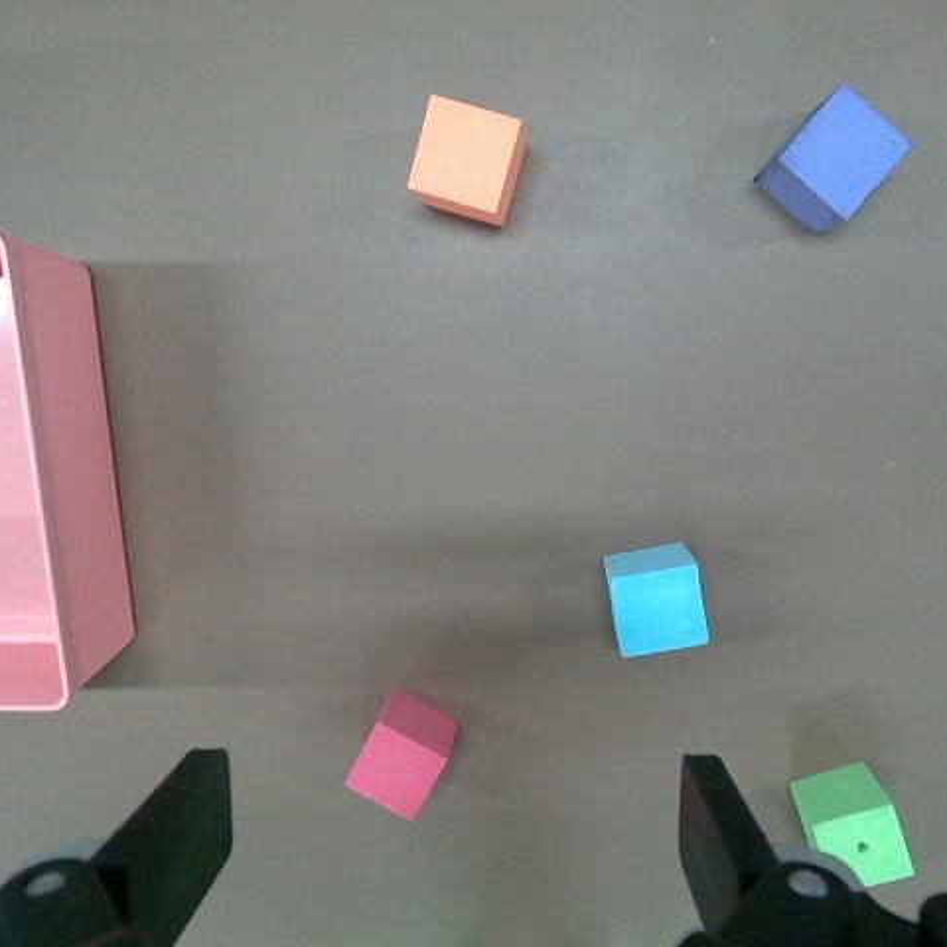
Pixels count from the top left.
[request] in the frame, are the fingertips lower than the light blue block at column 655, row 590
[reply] Yes.
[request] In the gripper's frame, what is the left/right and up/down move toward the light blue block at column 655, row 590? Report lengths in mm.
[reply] Shift 112 mm right and 44 mm down.
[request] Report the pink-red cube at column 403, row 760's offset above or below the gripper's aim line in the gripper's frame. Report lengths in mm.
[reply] Move the gripper 177 mm down.
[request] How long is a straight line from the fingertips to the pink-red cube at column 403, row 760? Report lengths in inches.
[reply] About 16.8 in from the pink-red cube at column 403, row 760.
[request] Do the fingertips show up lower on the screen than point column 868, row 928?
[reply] No.
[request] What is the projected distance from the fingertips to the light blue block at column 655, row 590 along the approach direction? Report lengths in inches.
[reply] It's 14.2 in.
